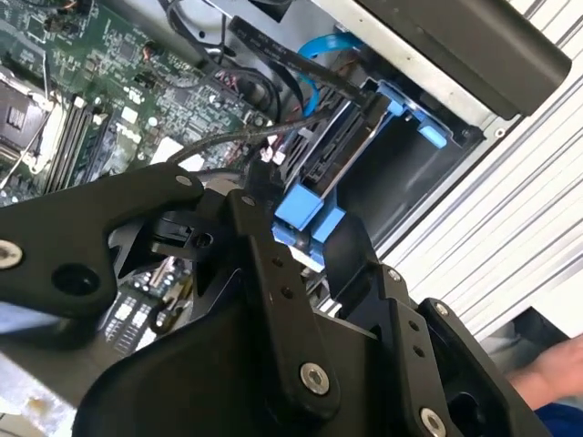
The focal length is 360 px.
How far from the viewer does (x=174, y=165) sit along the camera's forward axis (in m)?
0.11

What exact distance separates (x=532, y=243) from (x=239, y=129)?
0.34 meters

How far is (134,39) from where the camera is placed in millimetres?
322

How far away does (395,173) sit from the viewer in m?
0.26

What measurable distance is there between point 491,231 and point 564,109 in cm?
13.4

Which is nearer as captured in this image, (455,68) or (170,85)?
(455,68)

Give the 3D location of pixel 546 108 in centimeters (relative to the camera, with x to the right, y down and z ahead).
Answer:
(22.9, -9.7, 31.9)

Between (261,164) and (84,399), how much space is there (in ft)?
0.37

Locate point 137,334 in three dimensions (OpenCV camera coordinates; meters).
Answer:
(-0.178, 0.137, 0.418)

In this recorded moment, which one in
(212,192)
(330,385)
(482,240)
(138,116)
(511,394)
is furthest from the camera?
(482,240)

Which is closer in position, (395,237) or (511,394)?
(511,394)

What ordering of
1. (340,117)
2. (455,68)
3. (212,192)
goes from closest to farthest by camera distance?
(212,192), (455,68), (340,117)

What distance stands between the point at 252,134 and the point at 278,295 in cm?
15.4

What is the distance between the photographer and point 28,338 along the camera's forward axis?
6.1 cm

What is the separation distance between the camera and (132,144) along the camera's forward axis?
14.43 inches

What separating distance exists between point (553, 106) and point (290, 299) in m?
0.35

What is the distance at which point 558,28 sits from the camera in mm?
288

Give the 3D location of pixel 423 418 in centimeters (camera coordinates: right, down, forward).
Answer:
(2.5, 3.9, 6.8)

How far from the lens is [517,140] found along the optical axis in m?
0.34

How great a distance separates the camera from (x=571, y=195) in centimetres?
35.6

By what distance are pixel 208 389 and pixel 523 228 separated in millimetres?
413

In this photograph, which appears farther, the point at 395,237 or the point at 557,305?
the point at 557,305

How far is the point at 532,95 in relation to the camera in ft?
0.57
